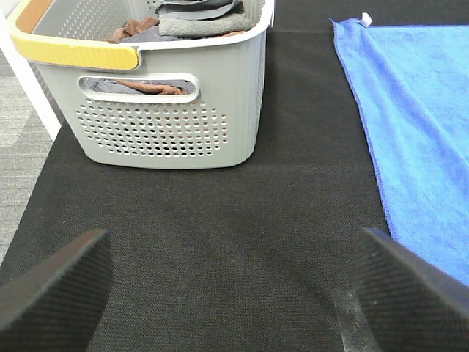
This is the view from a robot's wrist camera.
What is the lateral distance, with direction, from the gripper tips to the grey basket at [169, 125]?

left by 6.7 centimetres

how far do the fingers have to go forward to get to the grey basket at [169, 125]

29.1 centimetres

